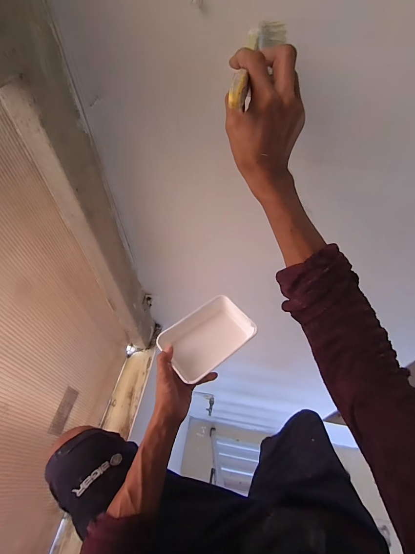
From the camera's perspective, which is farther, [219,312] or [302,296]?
[219,312]

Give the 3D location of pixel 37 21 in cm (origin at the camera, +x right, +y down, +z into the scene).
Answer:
(-20.7, -31.3, 33.5)

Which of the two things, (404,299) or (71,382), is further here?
(404,299)

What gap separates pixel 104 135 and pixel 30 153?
0.132m

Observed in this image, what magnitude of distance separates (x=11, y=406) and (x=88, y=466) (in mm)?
167

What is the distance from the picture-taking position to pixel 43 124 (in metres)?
0.373

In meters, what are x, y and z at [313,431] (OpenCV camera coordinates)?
(0.290, 0.420, 0.747)

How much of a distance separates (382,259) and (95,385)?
3.138 feet

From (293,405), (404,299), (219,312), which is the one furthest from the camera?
(293,405)

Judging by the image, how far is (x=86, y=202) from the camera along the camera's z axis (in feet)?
1.607

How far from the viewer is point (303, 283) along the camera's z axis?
12.33 inches

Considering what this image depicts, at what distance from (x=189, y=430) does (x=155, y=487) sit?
1.990 metres

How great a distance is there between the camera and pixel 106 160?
0.525m

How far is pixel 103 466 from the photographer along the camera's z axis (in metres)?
0.417

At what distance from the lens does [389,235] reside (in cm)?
86.2

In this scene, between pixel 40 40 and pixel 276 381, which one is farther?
pixel 276 381

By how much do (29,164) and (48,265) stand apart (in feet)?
0.551

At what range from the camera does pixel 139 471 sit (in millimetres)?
403

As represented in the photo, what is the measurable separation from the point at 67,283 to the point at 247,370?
127.7 centimetres

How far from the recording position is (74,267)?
1.853 ft

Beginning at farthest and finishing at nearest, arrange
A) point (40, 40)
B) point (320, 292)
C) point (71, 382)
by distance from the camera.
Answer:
point (71, 382) → point (40, 40) → point (320, 292)

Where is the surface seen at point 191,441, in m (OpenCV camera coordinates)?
(-0.124, 1.287, 2.144)

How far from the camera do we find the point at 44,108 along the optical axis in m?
0.369
